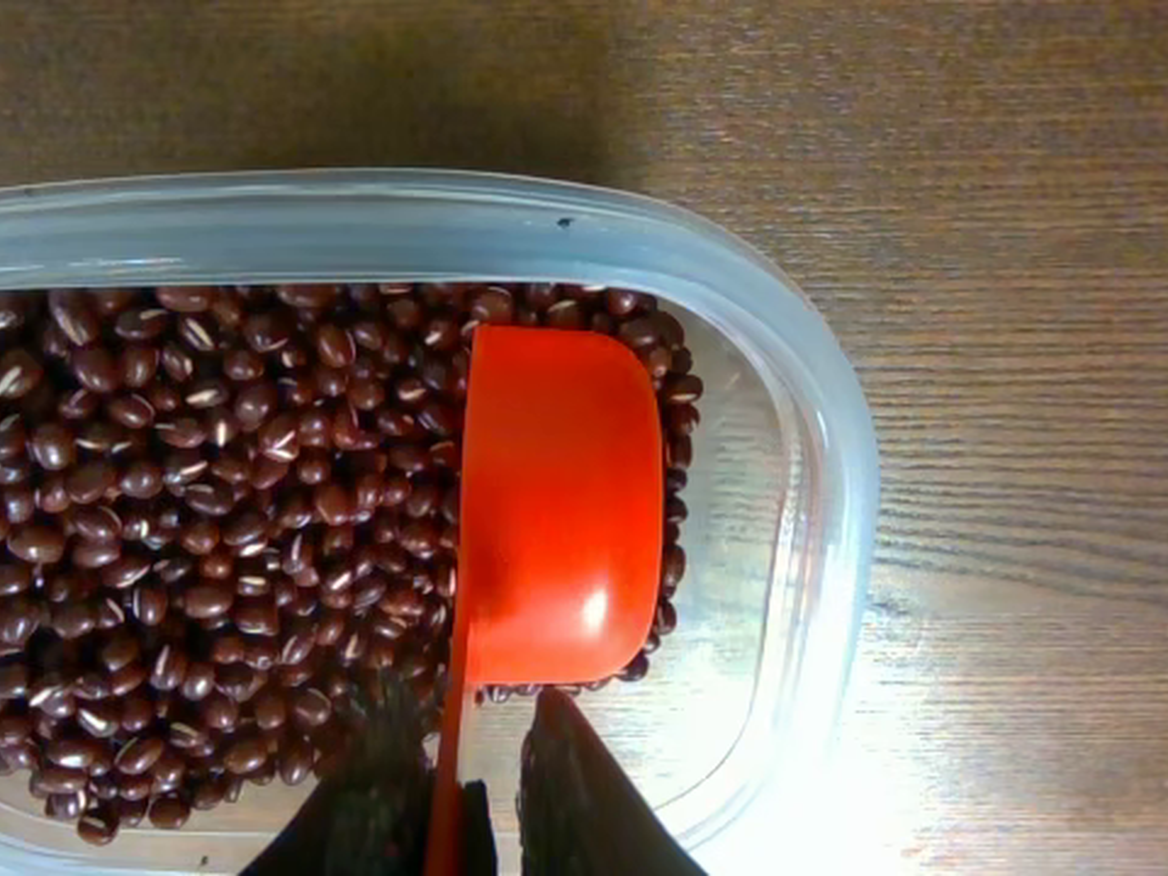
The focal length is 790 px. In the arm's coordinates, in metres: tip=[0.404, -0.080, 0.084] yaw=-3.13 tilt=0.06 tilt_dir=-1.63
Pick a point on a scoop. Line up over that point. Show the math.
Scoop: pixel (565, 473)
Going straight down, the gripper lands at: (483, 643)
Gap right in the image ≈ 0.011 m
Gap up in the image ≈ 0.023 m
Image right, in the arm's axes = (cos(yaw), sin(yaw)) = (cos(-3.13), sin(-3.13)) = (-1.000, -0.012)
Image up, in the arm's axes = (-sin(yaw), cos(yaw)) = (0.012, -1.000)
Move = gap right × image right + gap up × image up = 0.011 × (-1.000, -0.012) + 0.023 × (0.012, -1.000) = (-0.011, -0.023) m
New position = tip + move = (0.404, -0.080) + (-0.011, -0.023) = (0.393, -0.103) m
Length of the move = √((-0.011)² + (-0.023)²) = 0.025 m
Already lined up (within 0.02 m)? 0.025 ≥ 0.02, so no
